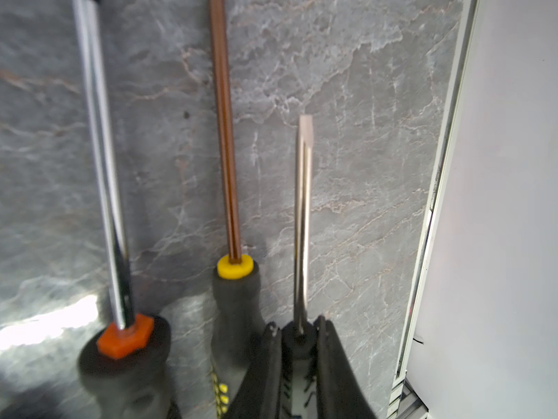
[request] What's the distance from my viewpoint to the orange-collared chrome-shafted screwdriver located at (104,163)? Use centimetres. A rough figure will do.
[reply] Around 7 centimetres
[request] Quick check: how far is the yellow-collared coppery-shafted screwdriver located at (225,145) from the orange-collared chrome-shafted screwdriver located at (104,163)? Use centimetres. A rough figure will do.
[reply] Around 3 centimetres
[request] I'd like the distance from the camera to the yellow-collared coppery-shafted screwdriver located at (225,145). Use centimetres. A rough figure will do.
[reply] Around 8 centimetres
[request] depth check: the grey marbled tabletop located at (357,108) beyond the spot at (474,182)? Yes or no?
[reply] No
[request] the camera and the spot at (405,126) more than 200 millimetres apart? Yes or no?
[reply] No
